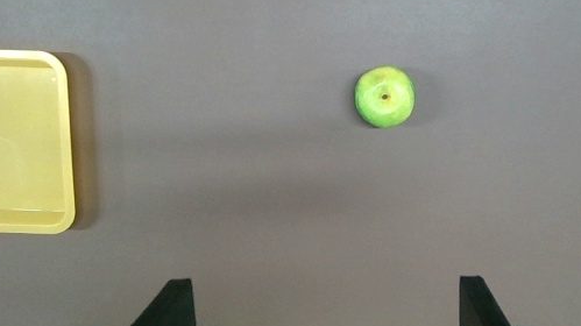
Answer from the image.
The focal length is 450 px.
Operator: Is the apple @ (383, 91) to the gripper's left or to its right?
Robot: Right
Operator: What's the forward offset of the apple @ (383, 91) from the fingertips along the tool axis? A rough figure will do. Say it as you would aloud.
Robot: Forty-two centimetres
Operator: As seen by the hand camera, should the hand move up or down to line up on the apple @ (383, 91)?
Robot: Up
